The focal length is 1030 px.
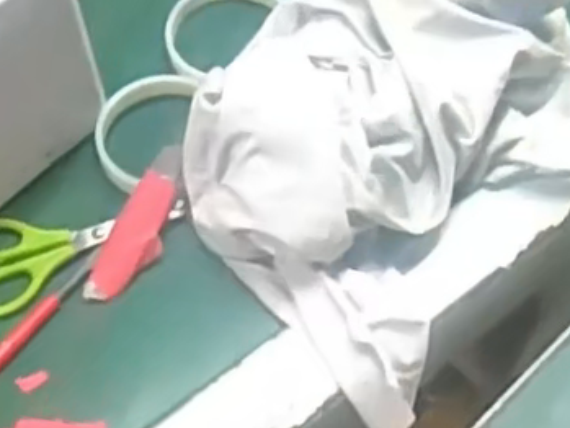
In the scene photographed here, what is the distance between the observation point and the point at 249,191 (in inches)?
21.96

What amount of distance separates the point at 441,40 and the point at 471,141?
6.1cm

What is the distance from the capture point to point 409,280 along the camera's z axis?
1.883ft

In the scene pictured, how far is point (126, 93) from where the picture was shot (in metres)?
0.637

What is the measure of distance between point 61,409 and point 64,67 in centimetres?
19.0

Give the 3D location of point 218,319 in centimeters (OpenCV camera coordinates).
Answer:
(-3.7, 5.8, 57.7)

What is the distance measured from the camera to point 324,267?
56.5cm

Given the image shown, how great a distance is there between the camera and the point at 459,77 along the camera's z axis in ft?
1.921

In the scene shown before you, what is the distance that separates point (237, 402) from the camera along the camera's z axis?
53.9 cm

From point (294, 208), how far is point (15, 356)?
0.172 m

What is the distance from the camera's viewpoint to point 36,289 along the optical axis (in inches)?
22.94

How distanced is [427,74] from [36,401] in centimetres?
27.8

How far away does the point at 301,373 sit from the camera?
551 mm

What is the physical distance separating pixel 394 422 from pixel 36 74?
10.64 inches

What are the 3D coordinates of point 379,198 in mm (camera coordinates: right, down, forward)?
(51, -9, 568)

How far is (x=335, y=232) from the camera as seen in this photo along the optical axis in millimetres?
547

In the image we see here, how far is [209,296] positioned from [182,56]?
0.171 metres

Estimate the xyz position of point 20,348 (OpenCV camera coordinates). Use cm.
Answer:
(-14.4, 7.3, 56.3)
